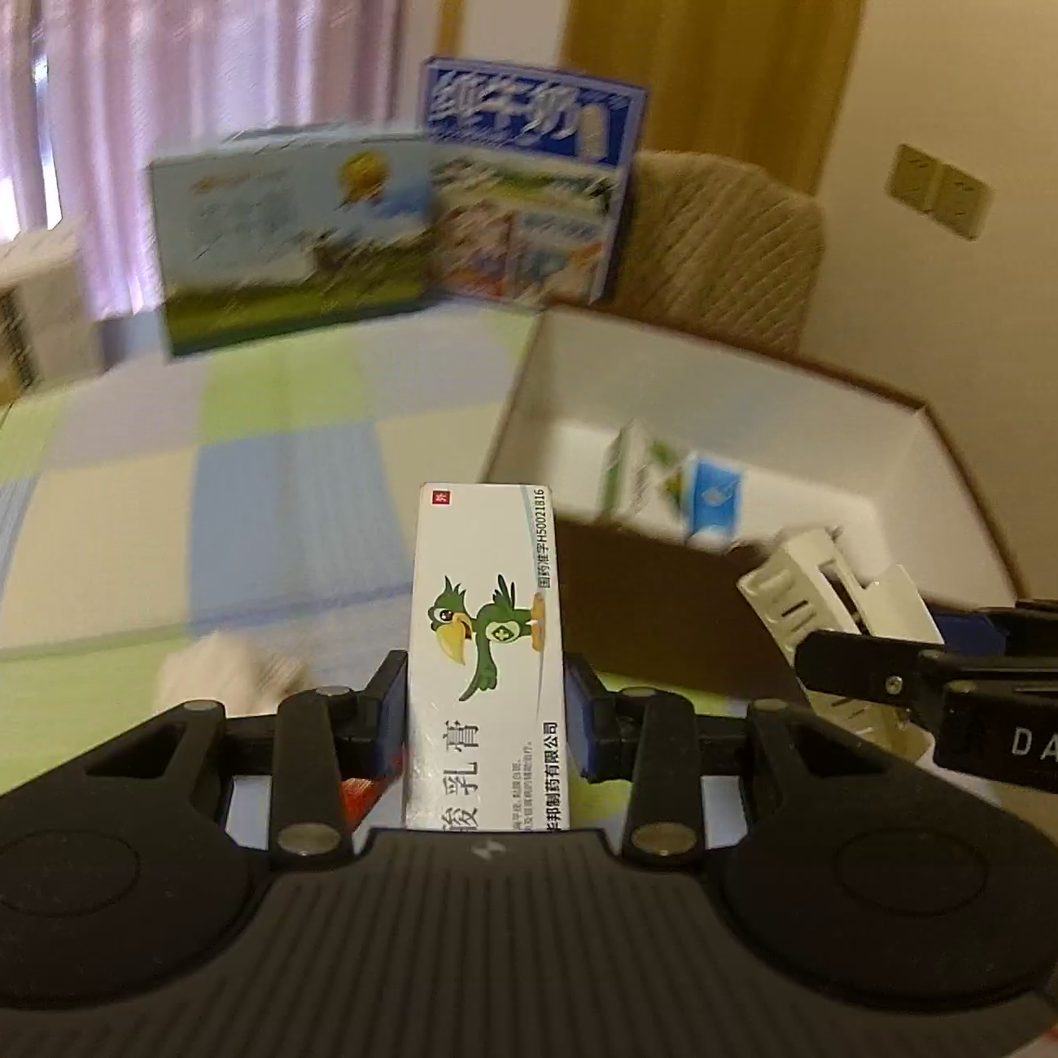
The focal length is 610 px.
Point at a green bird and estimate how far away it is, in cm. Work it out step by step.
Location: (497, 622)
Endpoints: (440, 645), (543, 605)
Size in pixels = sqrt((543 - 440)^2 + (645 - 605)^2) = 110 px
Physical size ≈ 2.7 cm
Depth = focal length * physical size / size in pixels = 610 * 2.7 / 110 = 15.0 cm
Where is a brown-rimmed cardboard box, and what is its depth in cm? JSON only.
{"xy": [841, 449], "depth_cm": 46.7}
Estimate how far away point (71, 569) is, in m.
0.343
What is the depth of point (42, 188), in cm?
97.1
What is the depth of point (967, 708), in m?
0.095
